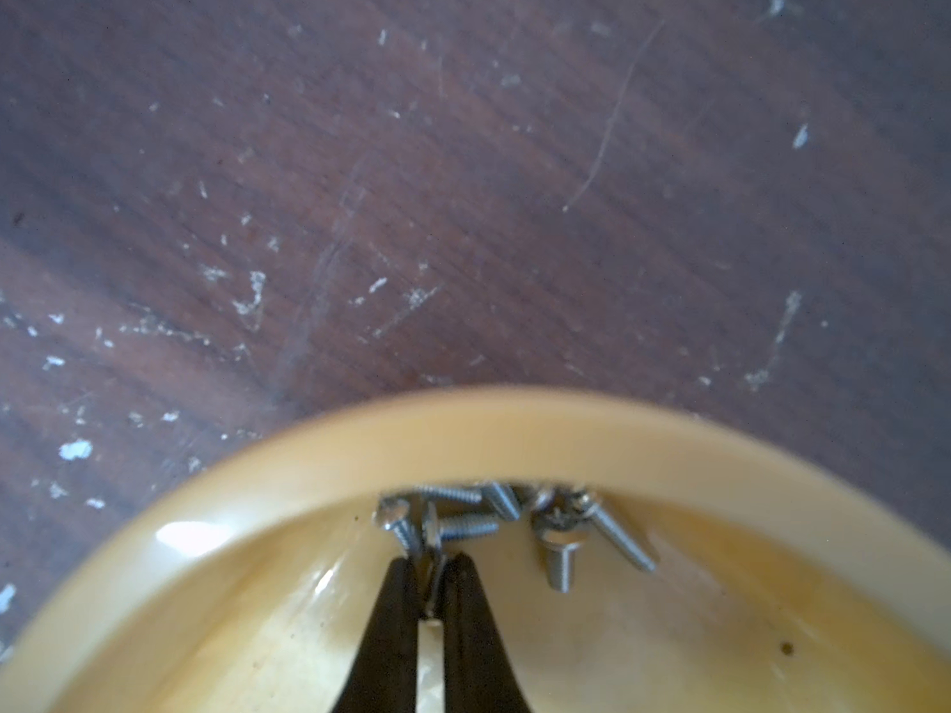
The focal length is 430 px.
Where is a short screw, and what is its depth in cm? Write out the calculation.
Position in the image: (394, 508)
Edge pixels: (380, 501), (421, 543)
Apparent size = √((421 − 380)² + (543 − 501)²) = 59 px
Real size ≈ 1.3 cm
Depth = focal length × real size ÷ apparent size = 430 × 1.3 ÷ 59 = 9.5 cm
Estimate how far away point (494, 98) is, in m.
0.091
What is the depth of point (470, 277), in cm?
9.4
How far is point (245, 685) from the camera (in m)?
0.103
